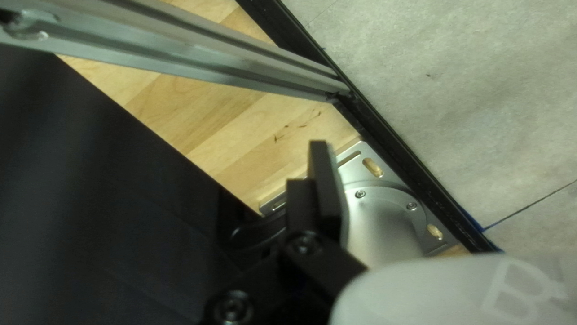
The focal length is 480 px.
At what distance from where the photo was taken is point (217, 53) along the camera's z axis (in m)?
0.197

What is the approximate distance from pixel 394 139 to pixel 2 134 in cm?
34.3

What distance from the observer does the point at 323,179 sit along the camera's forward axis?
0.125 m

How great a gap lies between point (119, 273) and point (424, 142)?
0.319 m

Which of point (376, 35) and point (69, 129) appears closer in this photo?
point (376, 35)

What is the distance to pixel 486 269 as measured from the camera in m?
0.082

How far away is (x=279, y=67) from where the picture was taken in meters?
0.257

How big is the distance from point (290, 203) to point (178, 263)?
45.1 centimetres

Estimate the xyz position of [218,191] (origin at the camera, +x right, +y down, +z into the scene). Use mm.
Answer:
(-72, 29, 488)

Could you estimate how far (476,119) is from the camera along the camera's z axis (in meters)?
0.433

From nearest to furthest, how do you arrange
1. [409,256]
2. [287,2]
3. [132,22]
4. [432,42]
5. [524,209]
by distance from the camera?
1. [132,22]
2. [287,2]
3. [432,42]
4. [409,256]
5. [524,209]

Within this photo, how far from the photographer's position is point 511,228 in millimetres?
528

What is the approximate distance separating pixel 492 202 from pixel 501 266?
17.87 inches

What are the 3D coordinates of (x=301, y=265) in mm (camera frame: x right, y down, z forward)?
(3, 21, 101)

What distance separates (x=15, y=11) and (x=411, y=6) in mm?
299

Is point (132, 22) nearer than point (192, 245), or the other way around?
point (132, 22)

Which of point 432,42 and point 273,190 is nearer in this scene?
point 432,42

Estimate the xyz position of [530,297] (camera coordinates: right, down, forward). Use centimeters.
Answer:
(3.7, 2.1, 7.7)

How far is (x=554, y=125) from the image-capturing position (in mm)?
444

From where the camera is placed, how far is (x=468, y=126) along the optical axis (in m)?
0.437

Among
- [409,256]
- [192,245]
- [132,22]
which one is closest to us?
[132,22]

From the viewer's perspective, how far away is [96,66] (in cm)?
37.1

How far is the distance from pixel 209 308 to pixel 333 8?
11.86 inches
